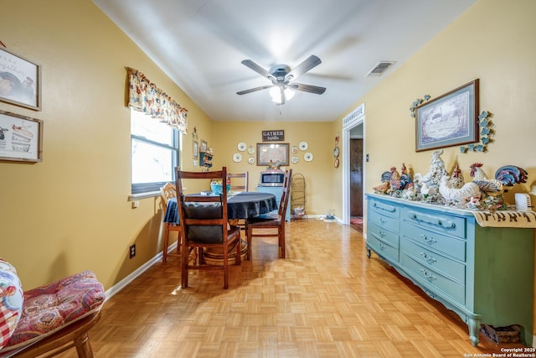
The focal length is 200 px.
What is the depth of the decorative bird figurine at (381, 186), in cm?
235.7
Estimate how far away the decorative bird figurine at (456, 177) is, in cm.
152.6
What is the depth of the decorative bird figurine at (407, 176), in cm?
216.8
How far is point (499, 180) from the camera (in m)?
1.29
